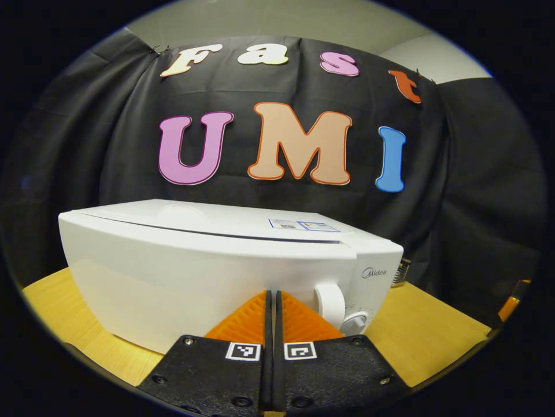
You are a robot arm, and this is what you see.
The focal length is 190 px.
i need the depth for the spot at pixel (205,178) 56.6 cm
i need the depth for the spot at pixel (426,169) 59.5 cm
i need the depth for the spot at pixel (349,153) 58.2 cm
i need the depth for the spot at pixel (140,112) 54.2 cm
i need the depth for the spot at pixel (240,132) 55.3 cm
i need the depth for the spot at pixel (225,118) 54.7 cm
